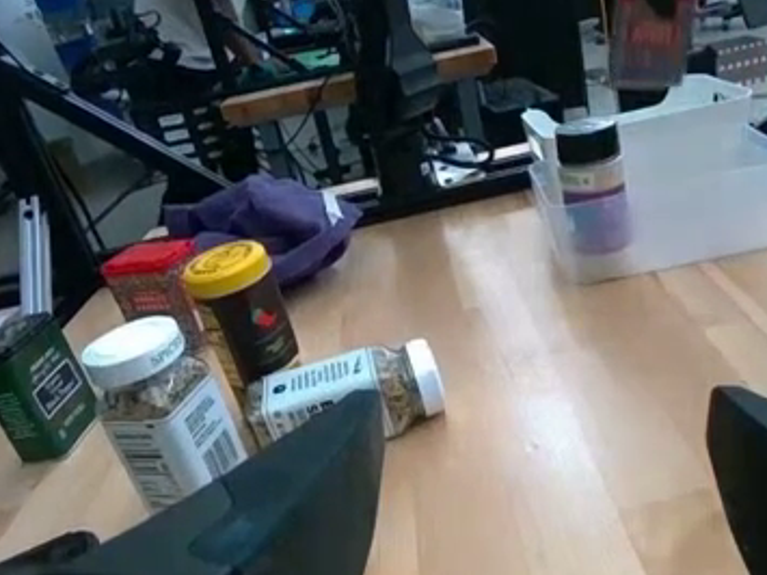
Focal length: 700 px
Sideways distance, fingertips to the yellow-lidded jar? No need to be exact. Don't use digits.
Sixteen centimetres left.
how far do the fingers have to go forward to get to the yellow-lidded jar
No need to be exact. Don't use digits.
Twenty-eight centimetres.
